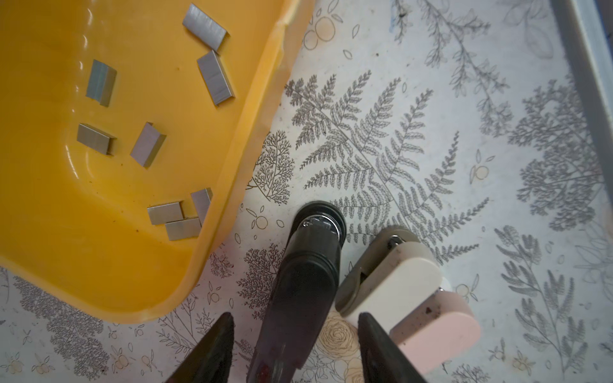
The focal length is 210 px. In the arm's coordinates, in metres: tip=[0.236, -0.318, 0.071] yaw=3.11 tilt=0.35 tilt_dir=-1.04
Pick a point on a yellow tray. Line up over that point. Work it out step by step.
Yellow tray: at (81, 242)
Spot straight below the gripper: (296, 321)
Offset right in the image ≈ -0.140 m
Offset up in the image ≈ 0.019 m
Image right, in the arm's axes = (cos(yaw), sin(yaw)) = (cos(3.11), sin(3.11)) = (-1.000, 0.032)
Image up, in the arm's axes = (-sin(yaw), cos(yaw)) = (-0.032, -1.000)
Move = offset right · image right + offset up · image up = -0.140 · (-1.000, 0.032) + 0.019 · (-0.032, -1.000) = (0.139, -0.023) m
Goal = tip + move = (0.236, -0.318) + (0.139, -0.023) = (0.375, -0.341) m
Distance to move = √(0.139² + (-0.023)²) = 0.141 m
Lined up to begin with (within 0.02 m)? 0.141 ≥ 0.02, so no
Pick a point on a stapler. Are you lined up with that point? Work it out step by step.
Stapler: at (394, 277)
Spot straight below the gripper: (296, 321)
Offset right in the image ≈ 0.047 m
Offset up in the image ≈ 0.011 m
Image right, in the arm's axes = (cos(yaw), sin(yaw)) = (cos(3.11), sin(3.11)) = (-1.000, 0.032)
Image up, in the arm's axes = (-sin(yaw), cos(yaw)) = (-0.032, -1.000)
Move = offset right · image right + offset up · image up = 0.047 · (-1.000, 0.032) + 0.011 · (-0.032, -1.000) = (-0.047, -0.009) m
Goal = tip + move = (0.236, -0.318) + (-0.047, -0.009) = (0.189, -0.327) m
Distance to move = √((-0.047)² + (-0.009)²) = 0.048 m
Lined up (within 0.02 m)? 0.048 ≥ 0.02, so no
